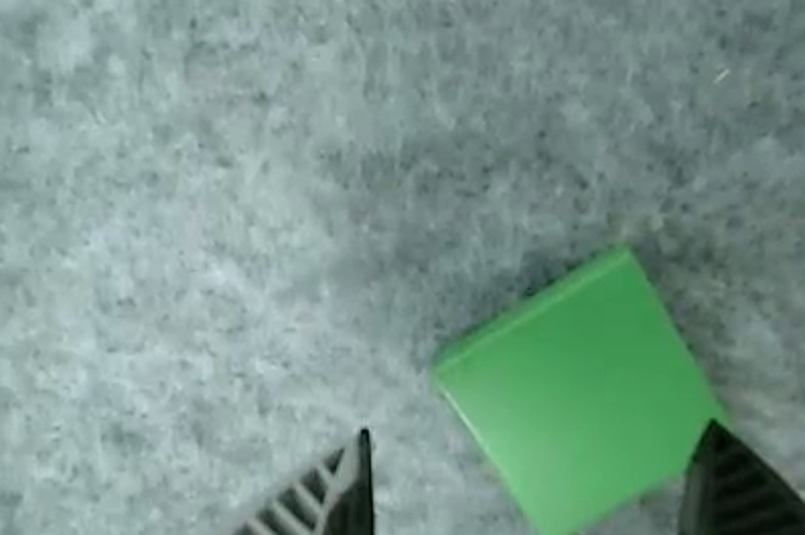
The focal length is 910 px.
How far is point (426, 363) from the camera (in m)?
0.148
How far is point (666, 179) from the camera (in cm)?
14.2
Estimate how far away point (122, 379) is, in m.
0.147
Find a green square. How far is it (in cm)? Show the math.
Position in the image: (584, 396)
Edges: (489, 456), (680, 340)
Span in the image = √((680 - 489)² + (456 - 340)²) = 223 px
True span ≈ 3.4 cm
Distance from the camera = focal length · true span / span in the image = 910 · 3.4 / 223 = 13.9 cm
